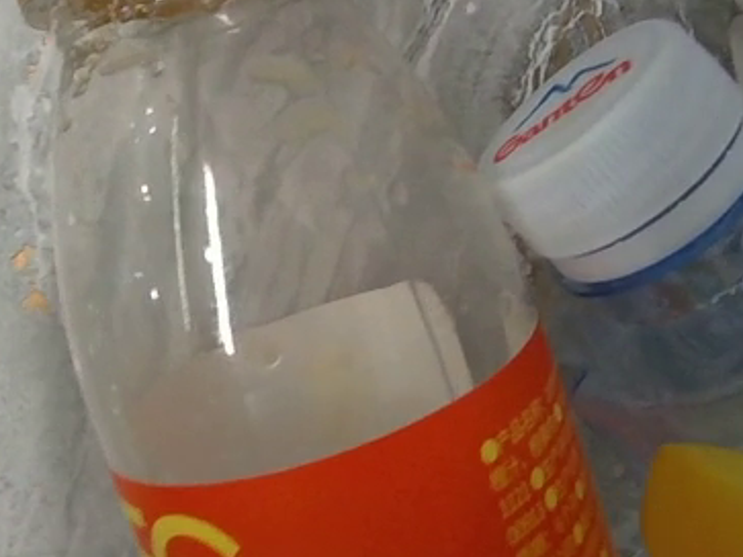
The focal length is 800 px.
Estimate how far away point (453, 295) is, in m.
0.088
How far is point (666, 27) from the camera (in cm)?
9.6
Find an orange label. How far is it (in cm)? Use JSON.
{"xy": [445, 547], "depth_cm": 8.0}
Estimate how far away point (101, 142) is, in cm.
9.3
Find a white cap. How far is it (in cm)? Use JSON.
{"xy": [639, 142], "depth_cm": 9.0}
